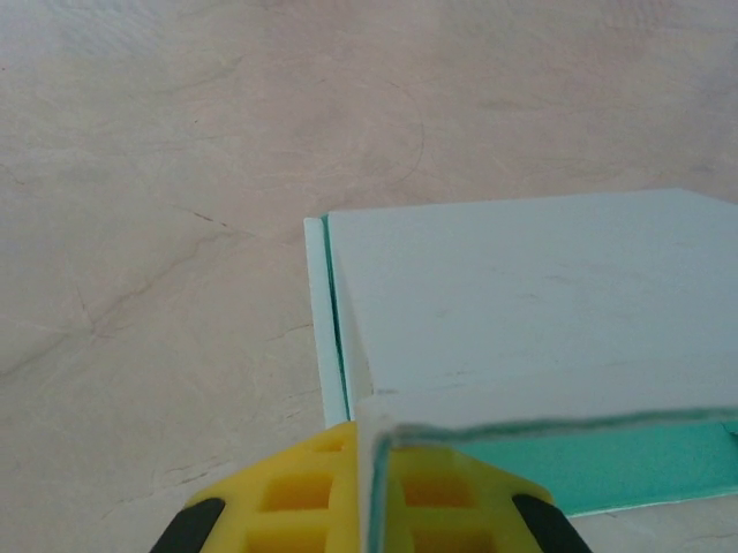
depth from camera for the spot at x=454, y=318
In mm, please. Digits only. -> 93
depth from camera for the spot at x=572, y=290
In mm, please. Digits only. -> 102
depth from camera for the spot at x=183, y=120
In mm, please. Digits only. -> 252
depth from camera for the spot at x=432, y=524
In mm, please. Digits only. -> 57
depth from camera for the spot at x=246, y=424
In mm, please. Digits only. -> 157
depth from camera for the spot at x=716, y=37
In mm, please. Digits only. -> 359
